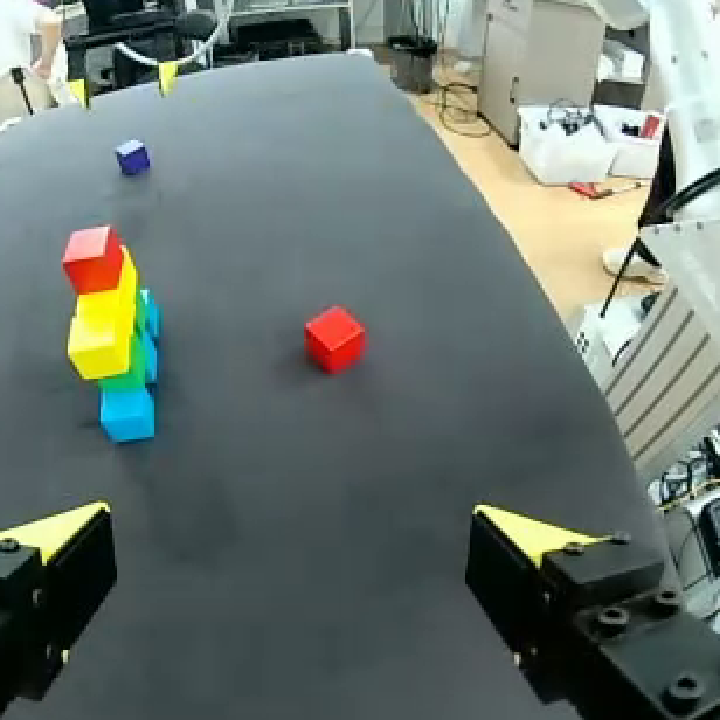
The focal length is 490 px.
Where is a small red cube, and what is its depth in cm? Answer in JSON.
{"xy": [337, 335], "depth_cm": 34.8}
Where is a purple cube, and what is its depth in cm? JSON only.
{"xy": [134, 160], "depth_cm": 55.7}
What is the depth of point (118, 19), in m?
0.465
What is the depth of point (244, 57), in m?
2.184
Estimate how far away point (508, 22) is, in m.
1.581
